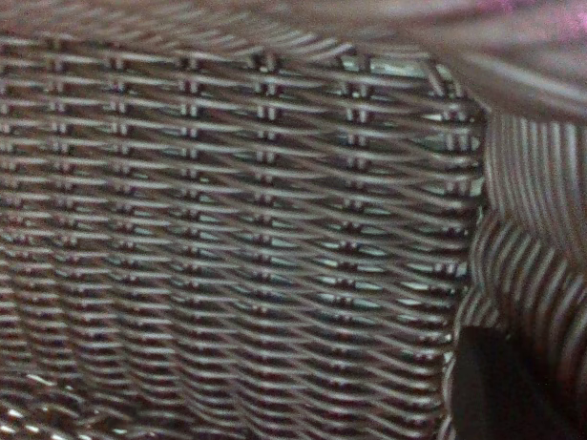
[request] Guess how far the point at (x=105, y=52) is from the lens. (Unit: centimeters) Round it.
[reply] That's 17 centimeters.
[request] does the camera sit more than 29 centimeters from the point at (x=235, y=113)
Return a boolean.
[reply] False
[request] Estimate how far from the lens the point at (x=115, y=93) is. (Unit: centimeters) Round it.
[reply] Roughly 18 centimeters.
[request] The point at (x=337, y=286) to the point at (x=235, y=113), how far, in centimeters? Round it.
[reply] The distance is about 6 centimeters.
